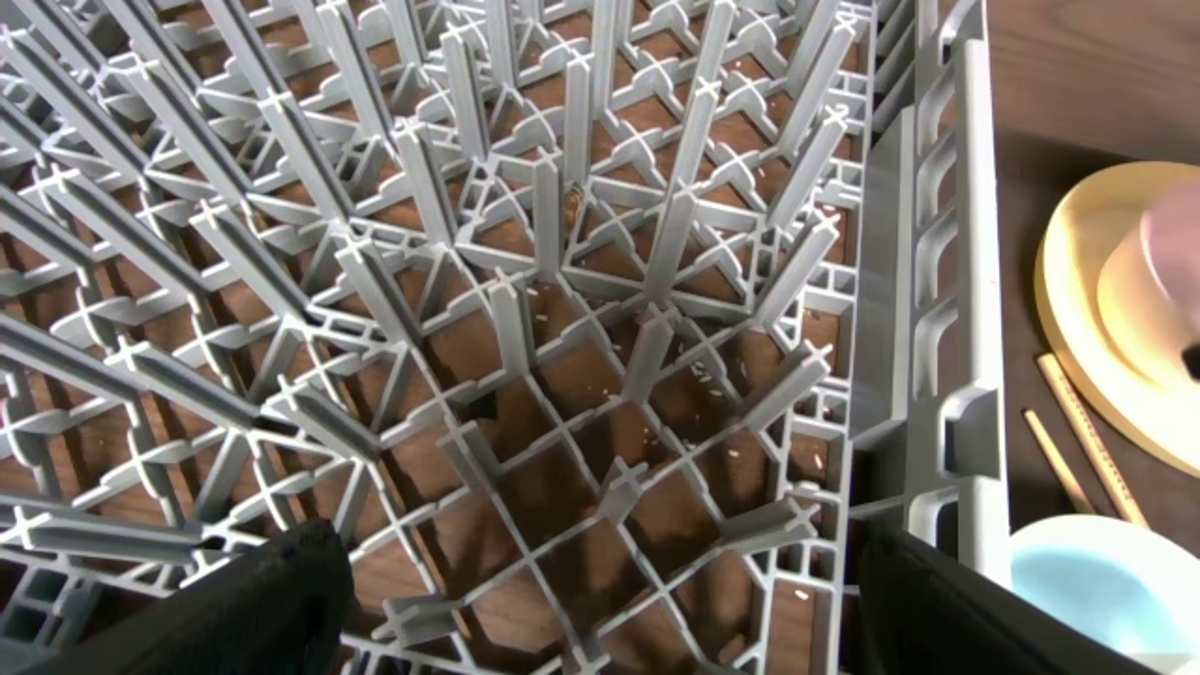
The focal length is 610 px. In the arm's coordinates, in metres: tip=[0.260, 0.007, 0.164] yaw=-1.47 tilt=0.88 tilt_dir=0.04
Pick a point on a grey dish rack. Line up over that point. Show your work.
Grey dish rack: pixel (102, 141)
Where the gripper would land: (567, 590)
Error right in the image ≈ -0.230 m
Error up in the image ≈ 0.192 m
Image right, in the arm's axes = (cos(yaw), sin(yaw)) = (cos(-1.47), sin(-1.47)) = (0.101, -0.995)
Image up, in the arm's axes = (-sin(yaw), cos(yaw)) = (0.995, 0.101)
Move = error right · image right + error up · image up = -0.230 · (0.101, -0.995) + 0.192 · (0.995, 0.101) = (0.168, 0.248) m
Goal = tip + move = (0.260, 0.007) + (0.168, 0.248) = (0.428, 0.255) m
Distance to move = √(0.168² + 0.248²) = 0.300 m
Lined up before moving (within 0.02 m)? 0.300 ≥ 0.02, so no
